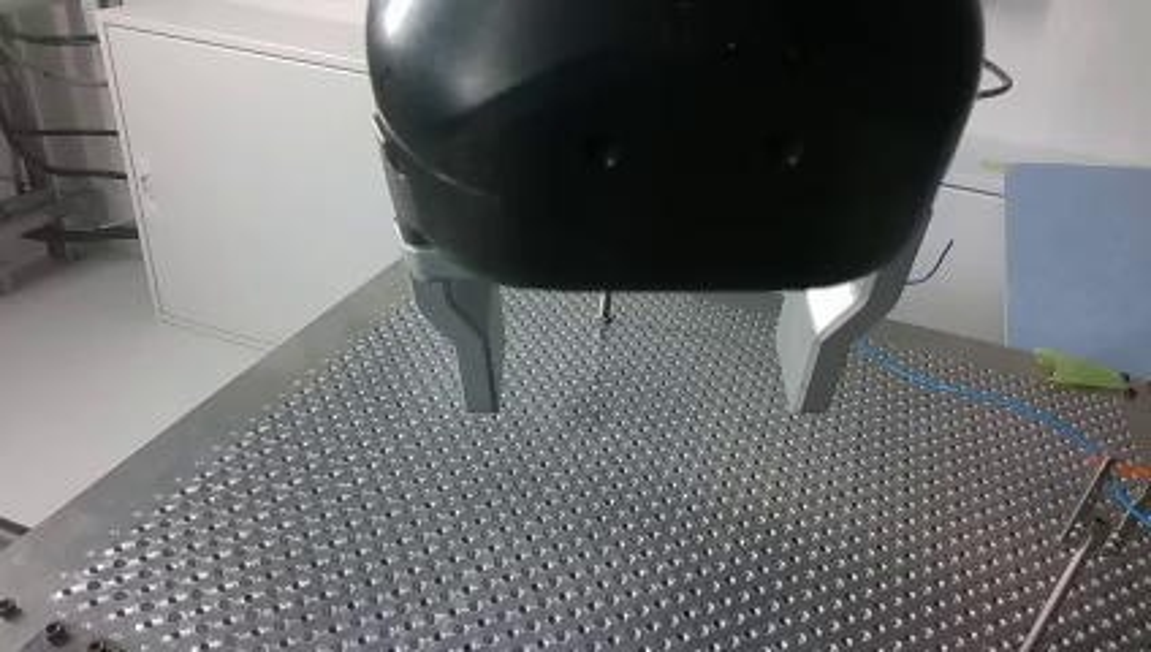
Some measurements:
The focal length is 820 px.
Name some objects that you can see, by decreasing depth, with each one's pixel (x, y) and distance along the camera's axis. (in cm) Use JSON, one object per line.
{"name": "white cabinet", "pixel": [261, 191], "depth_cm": 178.2}
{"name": "white cabinet", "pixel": [965, 297], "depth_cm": 132.6}
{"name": "blue panel", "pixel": [1079, 240], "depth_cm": 110.2}
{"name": "green tape", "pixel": [1062, 368], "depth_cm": 86.2}
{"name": "blue cable", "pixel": [875, 357], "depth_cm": 85.6}
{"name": "metal rod", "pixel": [1098, 533], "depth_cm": 47.3}
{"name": "metal rod", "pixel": [1087, 501], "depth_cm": 47.0}

